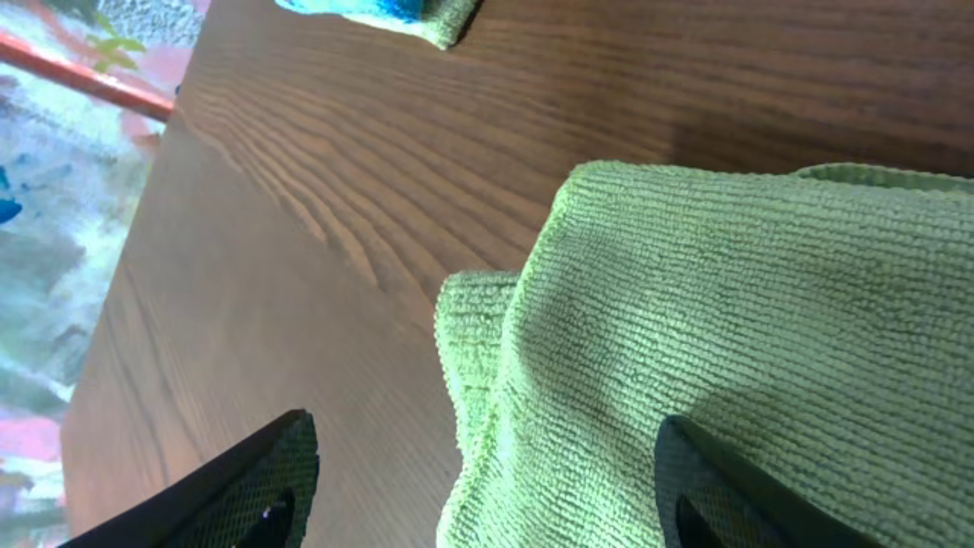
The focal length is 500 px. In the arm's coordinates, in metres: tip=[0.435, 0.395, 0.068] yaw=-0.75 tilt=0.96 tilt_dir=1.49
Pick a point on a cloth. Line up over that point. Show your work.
Cloth: pixel (741, 302)
Going straight down, the gripper lands at: (555, 446)
Error right in the image: about 0.041 m
Error up in the image: about 0.029 m
Image right, in the arm's axes = (cos(yaw), sin(yaw)) = (cos(-0.75), sin(-0.75)) = (0.732, -0.682)
Image up, in the arm's axes = (-sin(yaw), cos(yaw)) = (0.682, 0.732)
Move = error right * image right + error up * image up = 0.041 * (0.732, -0.682) + 0.029 * (0.682, 0.732) = (0.050, -0.007) m
Target = tip + move = (0.435, 0.395) + (0.050, -0.007) = (0.485, 0.388) m
Length of the move = sqrt(0.050^2 + (-0.007)^2) = 0.050 m
Lined up before moving (within 0.02 m)? 0.050 >= 0.02, so no
